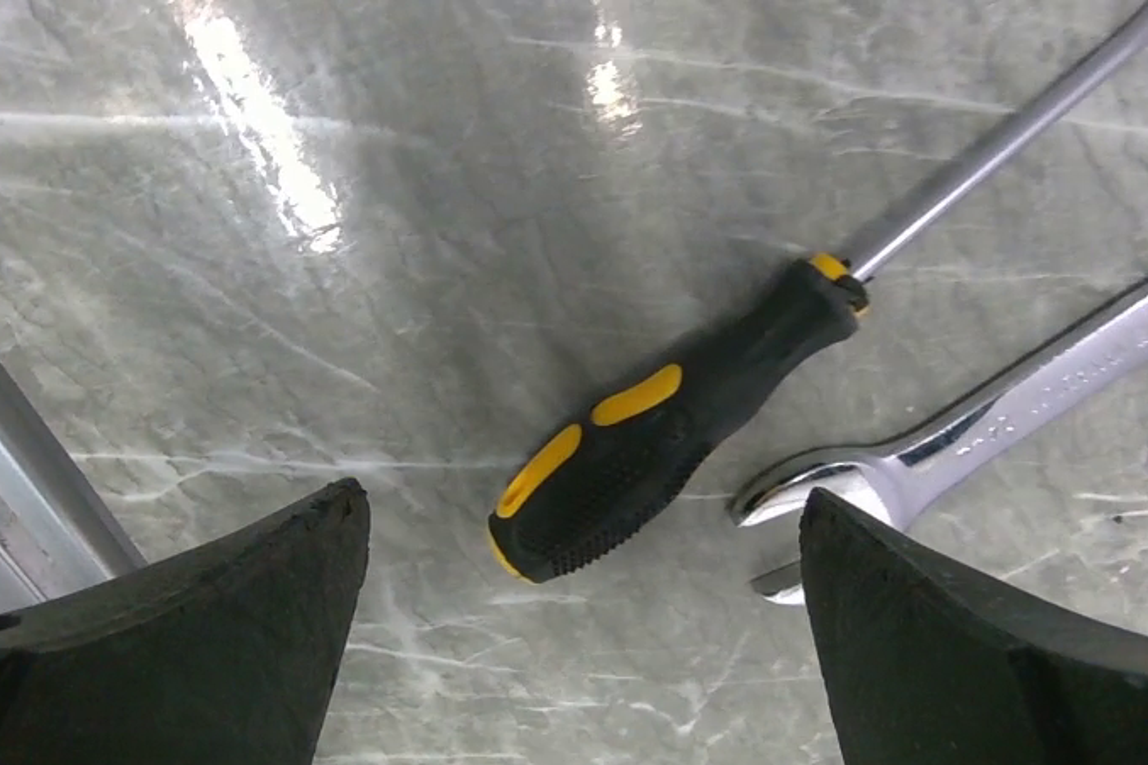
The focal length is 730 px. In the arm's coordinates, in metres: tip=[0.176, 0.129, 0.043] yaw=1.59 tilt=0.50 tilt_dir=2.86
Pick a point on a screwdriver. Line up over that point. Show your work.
Screwdriver: pixel (607, 474)
Going straight down, the gripper lands at: (576, 467)
Gap right in the image ≈ 0.006 m
Gap up in the image ≈ 0.000 m
Image right, in the arm's axes = (cos(yaw), sin(yaw)) = (cos(1.59), sin(1.59)) = (-0.019, 1.000)
Image up, in the arm's axes = (-sin(yaw), cos(yaw)) = (-1.000, -0.019)
Move = gap right × image right + gap up × image up = 0.006 × (-0.019, 1.000) + 0.000 × (-1.000, -0.019) = (0.000, 0.006) m
Goal = tip + move = (0.176, 0.129) + (0.000, 0.006) = (0.176, 0.135) m
Length of the move = √(0.000² + 0.006²) = 0.006 m
Lined up before moving (within 0.02 m)? 0.006 < 0.02, so yes
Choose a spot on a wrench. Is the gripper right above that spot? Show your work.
Wrench: pixel (892, 475)
Going straight down, the gripper lands at: (576, 467)
Gap right in the image ≈ 0.086 m
Gap up in the image ≈ -0.017 m
Image right, in the arm's axes = (cos(yaw), sin(yaw)) = (cos(1.59), sin(1.59)) = (-0.019, 1.000)
Image up, in the arm's axes = (-sin(yaw), cos(yaw)) = (-1.000, -0.019)
Move = gap right × image right + gap up × image up = 0.086 × (-0.019, 1.000) + (-0.017) × (-1.000, -0.019) = (0.015, 0.086) m
Goal = tip + move = (0.176, 0.129) + (0.015, 0.086) = (0.191, 0.215) m
Length of the move = √(0.015² + 0.086²) = 0.087 m
Lined up (within 0.02 m)? 0.087 ≥ 0.02, so no
